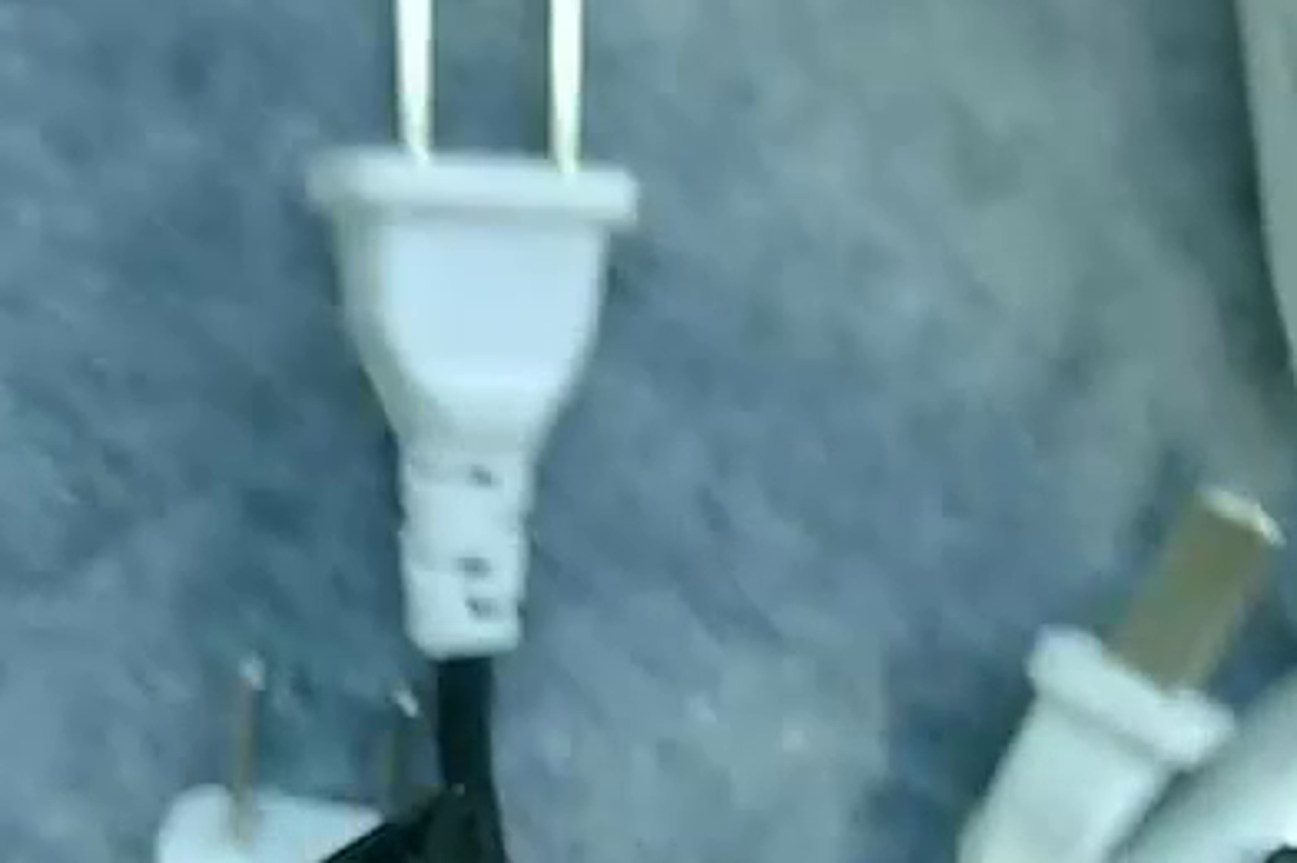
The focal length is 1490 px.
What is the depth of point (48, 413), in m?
0.112
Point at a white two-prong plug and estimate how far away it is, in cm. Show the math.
Location: (472, 257)
Edges: (340, 264), (596, 334)
Apparent size = √((596 − 340)² + (334 − 264)²) = 265 px
Physical size ≈ 1.9 cm
Distance from the camera = focal length × physical size / apparent size = 1490 × 1.9 / 265 = 10.7 cm
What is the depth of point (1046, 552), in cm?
11.5
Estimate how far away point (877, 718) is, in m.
0.117
